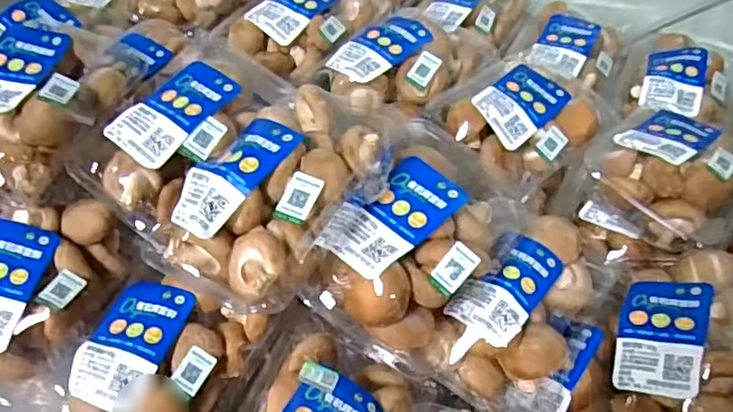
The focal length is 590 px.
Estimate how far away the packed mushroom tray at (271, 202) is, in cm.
39.7
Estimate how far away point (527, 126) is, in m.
0.531
